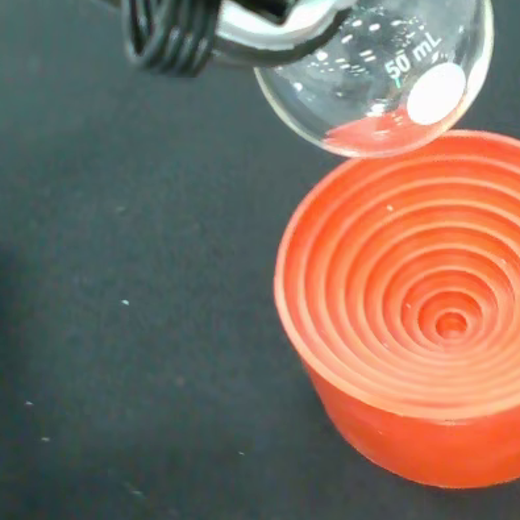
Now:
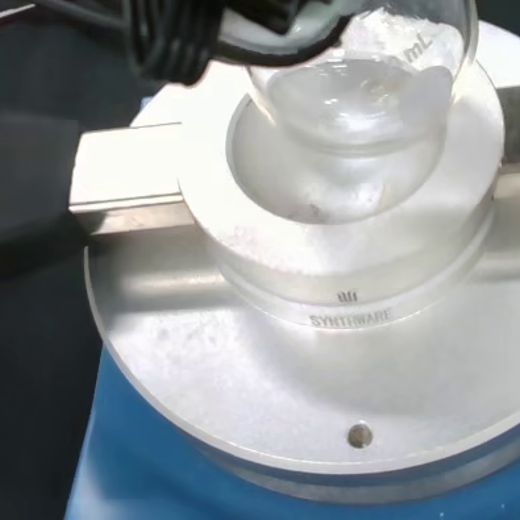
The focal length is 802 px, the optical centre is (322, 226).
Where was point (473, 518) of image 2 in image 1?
out of view
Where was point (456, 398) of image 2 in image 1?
out of view
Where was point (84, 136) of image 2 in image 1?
out of view
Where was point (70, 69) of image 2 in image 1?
out of view
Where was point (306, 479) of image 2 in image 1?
out of view
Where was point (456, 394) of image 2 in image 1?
out of view
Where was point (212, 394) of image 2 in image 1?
out of view
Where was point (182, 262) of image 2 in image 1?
out of view
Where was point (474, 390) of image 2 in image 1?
out of view
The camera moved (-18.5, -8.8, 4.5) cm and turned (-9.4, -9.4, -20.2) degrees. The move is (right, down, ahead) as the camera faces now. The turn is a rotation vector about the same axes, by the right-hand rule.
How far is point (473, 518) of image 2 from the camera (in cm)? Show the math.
Same point in image 1: out of view, so can't triangulate
Depth by eye: about 20.2 cm
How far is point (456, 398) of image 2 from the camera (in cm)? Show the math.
Same point in image 1: out of view, so can't triangulate
Depth by eye: about 18.6 cm
